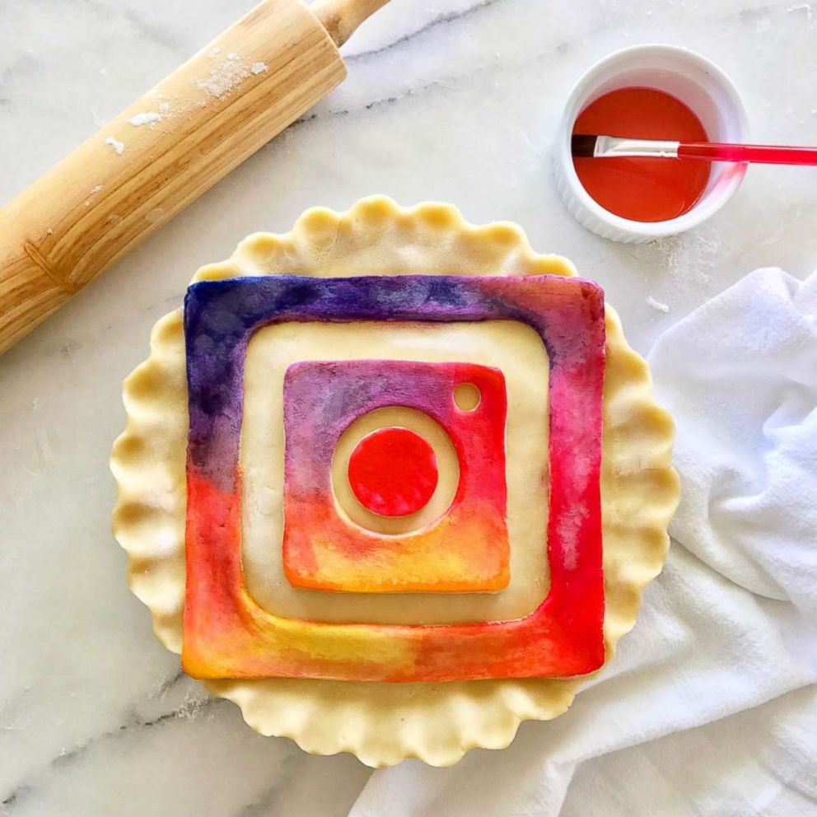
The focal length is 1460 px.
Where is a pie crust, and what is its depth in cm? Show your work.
Location: (386, 703)
Opposite edges: (291, 230), (485, 744)
Apparent span = sqrt((485 - 291)^2 + (744 - 230)^2) = 549 px
Real span ≈ 24.1 cm
Distance = focal length * real span / apparent span = 1460 * 24.1 / 549 = 64.1 cm
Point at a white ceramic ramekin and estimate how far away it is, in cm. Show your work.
Location: (680, 86)
Opposite edges: (596, 232), (700, 56)
Apparent span = sqrt((700 - 596)^2 + (232 - 56)^2) = 204 px
Real span ≈ 9.3 cm
Distance = focal length * real span / apparent span = 1460 * 9.3 / 204 = 66.6 cm
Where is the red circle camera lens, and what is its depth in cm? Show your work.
Location: (393, 472)
Opposite edges: (381, 428), (404, 515)
Apparent span = sqrt((404 - 381)^2 + (515 - 428)^2) = 90 px
Real span ≈ 3.8 cm
Distance = focal length * real span / apparent span = 1460 * 3.8 / 90 = 61.6 cm
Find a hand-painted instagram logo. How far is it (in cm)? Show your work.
Location: (396, 483)
Opposite edges: (189, 520), (600, 444)
Apparent span = sqrt((600 - 189)^2 + (520 - 444)^2) = 418 px
Real span ≈ 17.9 cm
Distance = focal length * real span / apparent span = 1460 * 17.9 / 418 = 62.5 cm
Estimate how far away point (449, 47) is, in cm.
70.5
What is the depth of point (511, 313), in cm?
62.9
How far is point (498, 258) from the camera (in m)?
0.65
